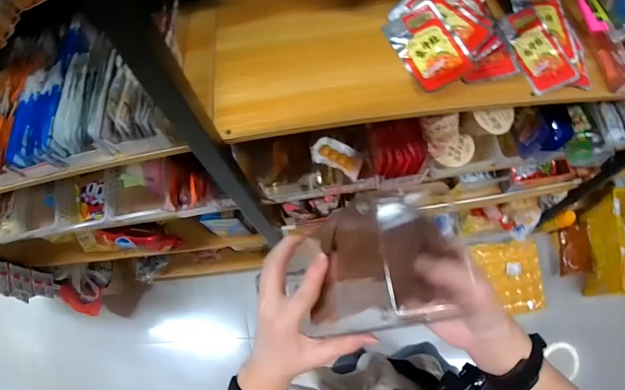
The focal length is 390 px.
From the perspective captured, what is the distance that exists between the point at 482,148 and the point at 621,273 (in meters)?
0.842

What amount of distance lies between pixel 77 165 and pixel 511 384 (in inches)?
23.38

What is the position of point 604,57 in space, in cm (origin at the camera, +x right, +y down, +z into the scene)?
(46.2, -21.9, 45.9)

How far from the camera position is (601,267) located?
3.728 ft

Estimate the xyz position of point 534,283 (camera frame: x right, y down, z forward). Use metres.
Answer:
(0.793, 0.323, 1.201)

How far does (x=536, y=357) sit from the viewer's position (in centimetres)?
27.6

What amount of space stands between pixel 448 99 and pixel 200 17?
40.7cm

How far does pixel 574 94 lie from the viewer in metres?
0.468

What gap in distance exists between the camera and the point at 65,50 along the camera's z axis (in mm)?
492

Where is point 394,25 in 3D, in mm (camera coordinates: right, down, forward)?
(117, -247, 517)

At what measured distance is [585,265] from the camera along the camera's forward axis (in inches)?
48.39

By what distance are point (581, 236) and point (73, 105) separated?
1.611m

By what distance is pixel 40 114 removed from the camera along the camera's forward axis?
454 mm

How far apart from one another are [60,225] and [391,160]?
2.175 ft

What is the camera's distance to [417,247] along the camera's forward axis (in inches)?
9.88

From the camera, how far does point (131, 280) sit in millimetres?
1233

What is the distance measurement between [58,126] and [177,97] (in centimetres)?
23.4

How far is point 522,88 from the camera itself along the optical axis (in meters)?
0.473
